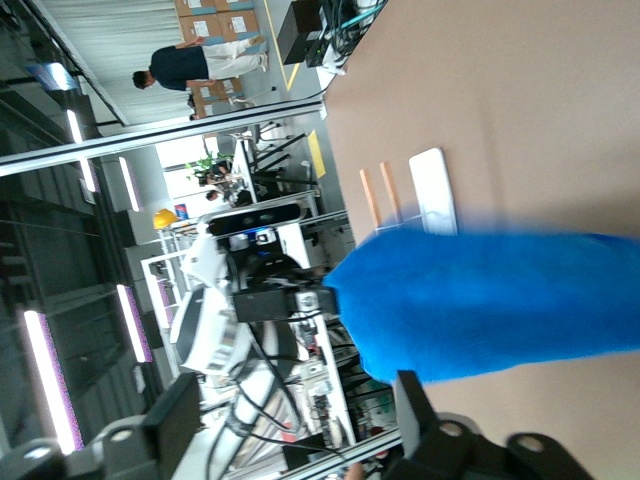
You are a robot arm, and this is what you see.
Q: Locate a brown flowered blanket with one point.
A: This image doesn't seem to have a brown flowered blanket in it.
Q: In this picture, how far from the camera is the towel @ (500, 299)?
A: ~10.8 in
